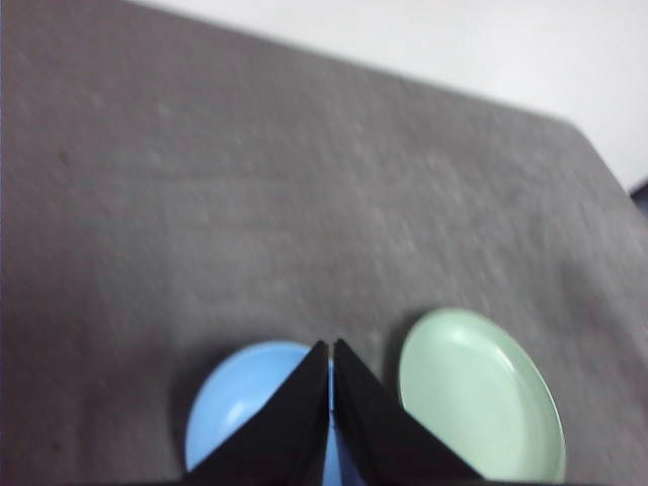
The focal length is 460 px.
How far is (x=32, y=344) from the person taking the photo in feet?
1.048

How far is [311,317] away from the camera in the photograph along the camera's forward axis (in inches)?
17.35

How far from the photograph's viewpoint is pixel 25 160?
0.392m

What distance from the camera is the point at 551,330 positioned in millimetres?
609

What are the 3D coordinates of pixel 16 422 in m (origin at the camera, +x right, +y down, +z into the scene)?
(-0.199, 0.114, 0.291)

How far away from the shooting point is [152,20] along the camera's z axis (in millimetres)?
573

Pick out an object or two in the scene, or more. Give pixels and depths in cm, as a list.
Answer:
- plate (478,394): 48.1 cm
- bowl (238,404): 35.1 cm

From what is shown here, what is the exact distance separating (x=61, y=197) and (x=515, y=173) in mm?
699

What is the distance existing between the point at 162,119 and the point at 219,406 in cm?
31.1

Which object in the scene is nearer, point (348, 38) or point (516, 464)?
point (516, 464)

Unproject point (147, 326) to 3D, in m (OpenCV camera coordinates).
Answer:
(-0.145, 0.066, 0.363)

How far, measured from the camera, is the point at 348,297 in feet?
1.564

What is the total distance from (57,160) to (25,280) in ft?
0.399

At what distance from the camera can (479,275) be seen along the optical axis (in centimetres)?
60.1

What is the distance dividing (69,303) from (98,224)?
7.7 centimetres

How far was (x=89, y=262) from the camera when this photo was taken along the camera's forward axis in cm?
36.9

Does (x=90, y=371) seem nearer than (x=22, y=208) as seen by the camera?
Yes

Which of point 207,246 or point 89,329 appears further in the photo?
point 207,246
